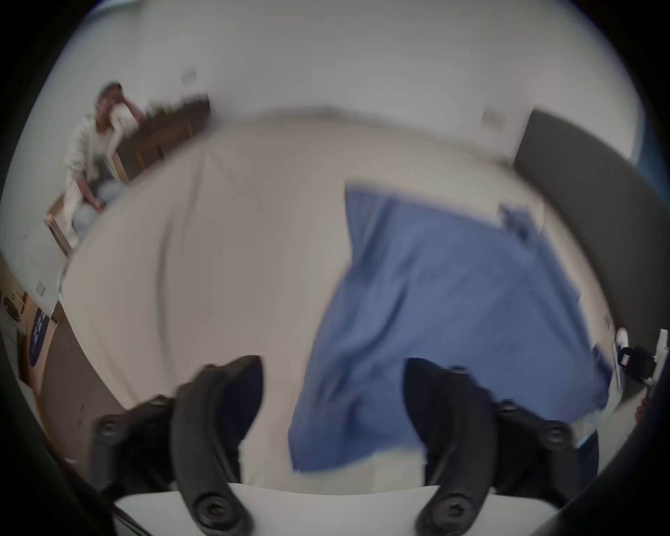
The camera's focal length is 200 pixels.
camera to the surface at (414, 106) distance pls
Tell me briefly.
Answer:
Around 88.4 cm.
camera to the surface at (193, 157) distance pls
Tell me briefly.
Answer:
Around 64.4 cm.
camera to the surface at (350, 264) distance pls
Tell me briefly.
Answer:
Around 31.1 cm.
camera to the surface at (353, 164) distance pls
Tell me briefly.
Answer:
Around 55.6 cm.
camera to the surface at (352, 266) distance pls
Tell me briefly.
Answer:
Around 30.5 cm.
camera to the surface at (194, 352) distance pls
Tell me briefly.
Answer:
Around 20.8 cm.
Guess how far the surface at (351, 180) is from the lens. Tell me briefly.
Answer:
Close to 48.6 cm.
